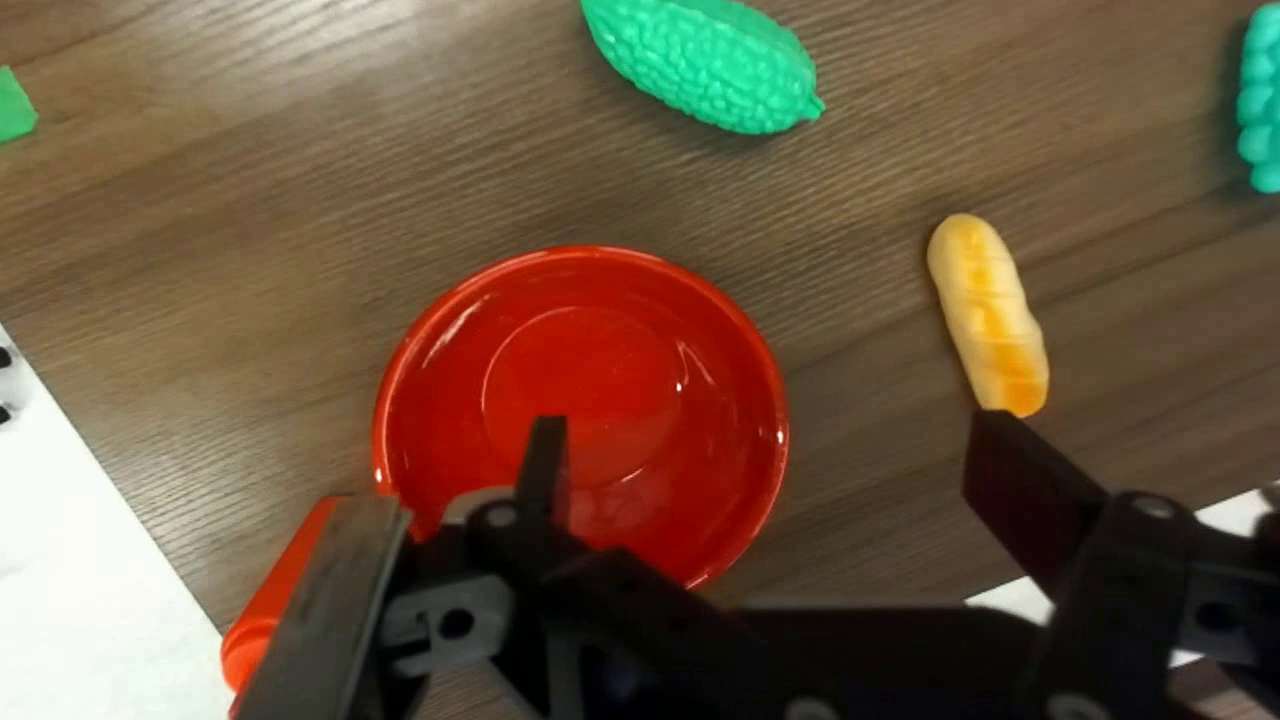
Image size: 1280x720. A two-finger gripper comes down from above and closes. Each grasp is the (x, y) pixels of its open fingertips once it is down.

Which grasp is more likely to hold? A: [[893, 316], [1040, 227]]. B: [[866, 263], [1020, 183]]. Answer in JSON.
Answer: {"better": "A", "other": "slips"}

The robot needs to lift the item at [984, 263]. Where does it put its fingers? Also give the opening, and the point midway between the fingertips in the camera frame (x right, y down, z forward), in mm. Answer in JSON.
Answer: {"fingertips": [[927, 337], [1041, 285]], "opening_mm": 56, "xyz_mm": [156, -23, 338]}

